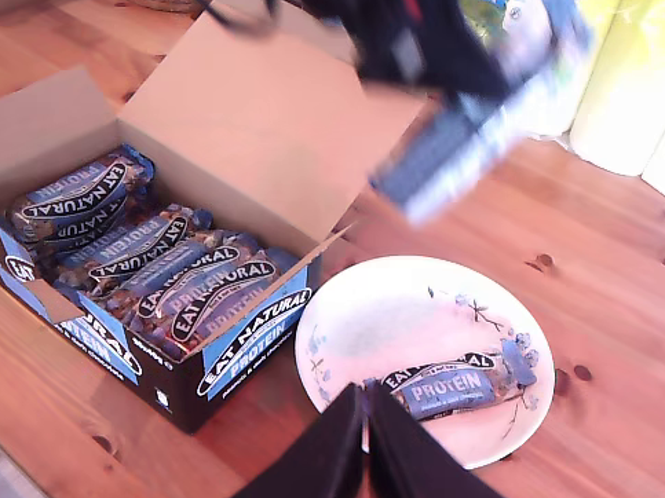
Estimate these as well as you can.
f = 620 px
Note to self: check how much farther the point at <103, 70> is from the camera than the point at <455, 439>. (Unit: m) 0.333 m more distance.
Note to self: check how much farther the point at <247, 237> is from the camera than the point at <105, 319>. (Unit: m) 0.095 m more distance.
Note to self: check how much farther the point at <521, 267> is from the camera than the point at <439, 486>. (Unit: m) 0.499 m more distance.
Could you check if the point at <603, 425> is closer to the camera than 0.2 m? No.
